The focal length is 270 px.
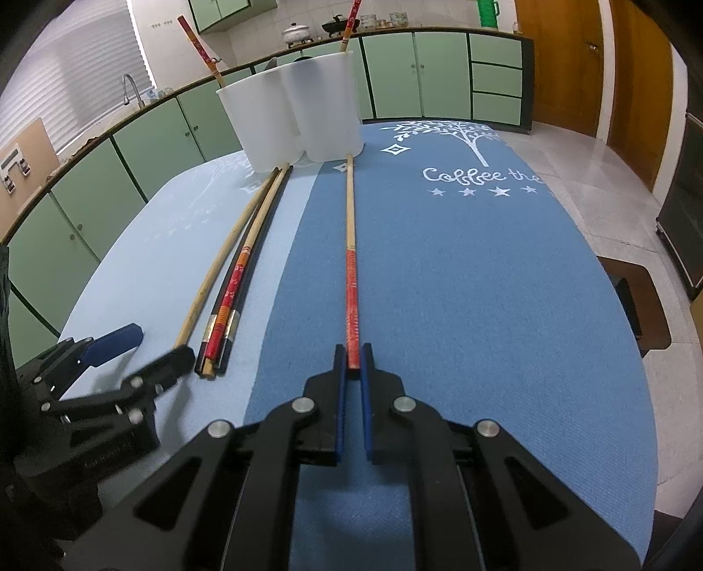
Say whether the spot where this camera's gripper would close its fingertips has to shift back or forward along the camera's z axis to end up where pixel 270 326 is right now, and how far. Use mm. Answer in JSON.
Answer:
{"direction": "forward", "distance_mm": 21}

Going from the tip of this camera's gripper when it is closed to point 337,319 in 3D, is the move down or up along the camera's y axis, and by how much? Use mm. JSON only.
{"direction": "up", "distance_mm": 19}

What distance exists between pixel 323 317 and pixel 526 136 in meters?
2.11

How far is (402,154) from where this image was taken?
261 millimetres

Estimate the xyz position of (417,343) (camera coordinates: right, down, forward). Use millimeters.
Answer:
(32, 28, 128)

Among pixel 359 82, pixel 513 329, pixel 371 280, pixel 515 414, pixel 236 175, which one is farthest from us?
pixel 359 82

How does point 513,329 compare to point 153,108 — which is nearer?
point 513,329

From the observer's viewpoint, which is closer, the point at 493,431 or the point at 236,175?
the point at 493,431

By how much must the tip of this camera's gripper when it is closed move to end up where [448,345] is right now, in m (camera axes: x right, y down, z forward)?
(0.046, -0.008, -0.006)

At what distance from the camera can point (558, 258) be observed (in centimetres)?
14.1

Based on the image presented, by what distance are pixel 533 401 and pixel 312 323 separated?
12.2cm

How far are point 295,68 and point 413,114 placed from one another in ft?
6.20

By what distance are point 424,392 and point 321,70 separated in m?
0.27

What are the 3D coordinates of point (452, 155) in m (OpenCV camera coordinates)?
(0.106, -0.140, 0.247)

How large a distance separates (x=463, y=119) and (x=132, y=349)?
7.006 feet

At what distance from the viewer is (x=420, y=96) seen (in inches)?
60.13

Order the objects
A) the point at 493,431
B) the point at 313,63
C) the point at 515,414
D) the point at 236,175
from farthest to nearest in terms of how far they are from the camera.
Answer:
the point at 236,175 > the point at 313,63 > the point at 515,414 > the point at 493,431

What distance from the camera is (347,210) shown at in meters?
0.20

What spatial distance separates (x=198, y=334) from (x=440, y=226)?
0.18 metres

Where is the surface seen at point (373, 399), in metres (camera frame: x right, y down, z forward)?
(0.007, 0.036, 0.082)

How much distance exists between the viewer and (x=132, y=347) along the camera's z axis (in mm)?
155

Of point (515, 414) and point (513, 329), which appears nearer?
point (515, 414)

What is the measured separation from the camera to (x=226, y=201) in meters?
0.27

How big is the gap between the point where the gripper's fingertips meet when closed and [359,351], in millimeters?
6

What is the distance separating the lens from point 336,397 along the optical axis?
8.3cm

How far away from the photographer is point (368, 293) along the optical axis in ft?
0.50

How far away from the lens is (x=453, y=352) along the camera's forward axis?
0.397ft
